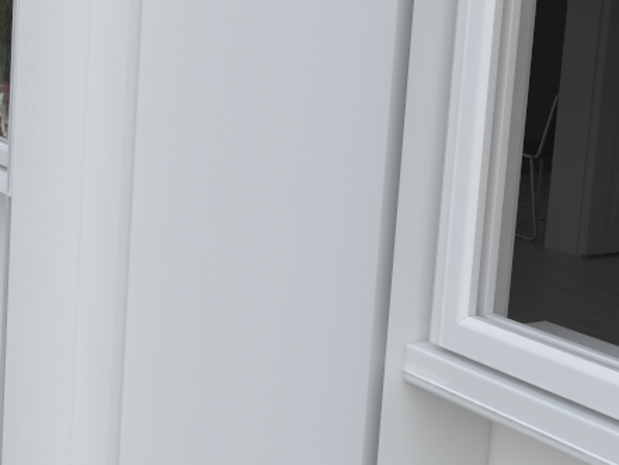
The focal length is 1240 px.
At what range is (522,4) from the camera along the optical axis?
4.78 feet

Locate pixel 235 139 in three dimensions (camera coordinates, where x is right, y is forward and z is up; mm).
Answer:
(-121, 2016, 151)

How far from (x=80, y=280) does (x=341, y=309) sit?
2.72 feet

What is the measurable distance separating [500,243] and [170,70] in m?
0.87

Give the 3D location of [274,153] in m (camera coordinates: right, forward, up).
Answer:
(-0.05, 1.92, 0.12)

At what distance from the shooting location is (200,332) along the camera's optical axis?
2.14 meters

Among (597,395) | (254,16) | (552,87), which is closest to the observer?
(597,395)

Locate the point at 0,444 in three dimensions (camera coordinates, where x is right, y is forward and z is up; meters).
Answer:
(-0.61, 2.48, -0.42)

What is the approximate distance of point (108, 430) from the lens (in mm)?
2397

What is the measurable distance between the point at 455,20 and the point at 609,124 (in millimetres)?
4896

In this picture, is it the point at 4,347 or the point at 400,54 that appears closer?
the point at 400,54

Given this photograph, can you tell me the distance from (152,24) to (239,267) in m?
0.51

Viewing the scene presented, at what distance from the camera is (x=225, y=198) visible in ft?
6.72

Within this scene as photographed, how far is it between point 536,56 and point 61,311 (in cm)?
809

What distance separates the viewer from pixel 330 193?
5.94ft

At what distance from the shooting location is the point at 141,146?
89.9 inches

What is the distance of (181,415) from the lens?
7.24 ft

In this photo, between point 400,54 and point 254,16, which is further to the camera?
point 254,16

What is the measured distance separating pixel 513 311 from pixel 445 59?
376 cm

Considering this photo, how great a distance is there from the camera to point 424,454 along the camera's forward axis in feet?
4.94

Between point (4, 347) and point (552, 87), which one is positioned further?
point (552, 87)

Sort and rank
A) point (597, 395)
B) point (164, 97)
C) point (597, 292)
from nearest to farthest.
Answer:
point (597, 395) < point (164, 97) < point (597, 292)

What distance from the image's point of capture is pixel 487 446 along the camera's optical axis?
157 centimetres
